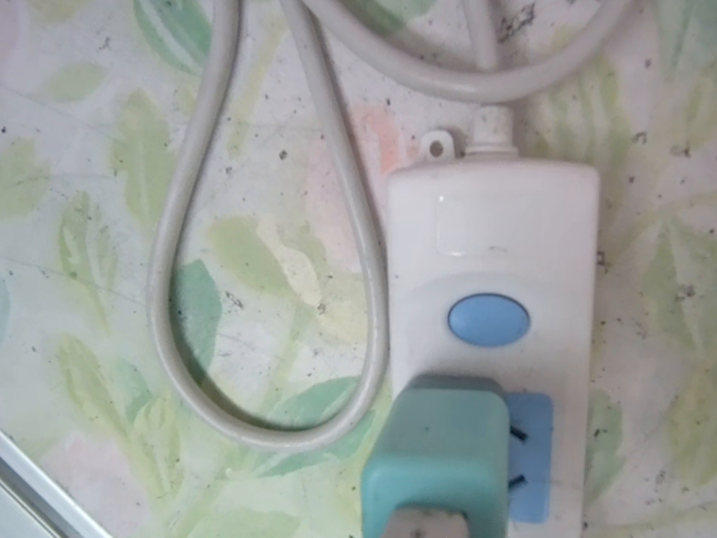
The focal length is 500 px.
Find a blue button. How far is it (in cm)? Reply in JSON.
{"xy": [488, 320], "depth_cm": 12.3}
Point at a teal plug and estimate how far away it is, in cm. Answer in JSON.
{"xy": [438, 454], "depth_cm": 8.8}
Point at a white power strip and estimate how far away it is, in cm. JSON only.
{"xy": [488, 220], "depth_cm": 11.9}
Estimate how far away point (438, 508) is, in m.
0.086
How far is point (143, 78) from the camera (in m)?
0.154
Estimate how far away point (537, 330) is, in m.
0.123
